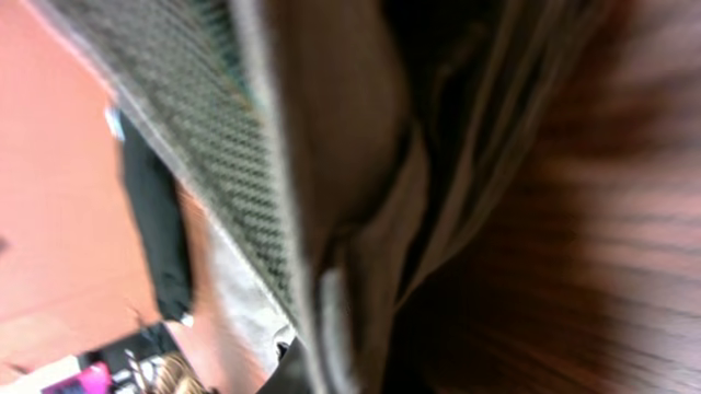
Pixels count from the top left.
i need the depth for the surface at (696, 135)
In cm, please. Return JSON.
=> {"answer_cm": 8.5}
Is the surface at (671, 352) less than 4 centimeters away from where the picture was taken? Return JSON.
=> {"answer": false}
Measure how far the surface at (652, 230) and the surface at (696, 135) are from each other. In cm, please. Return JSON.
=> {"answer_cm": 2.6}
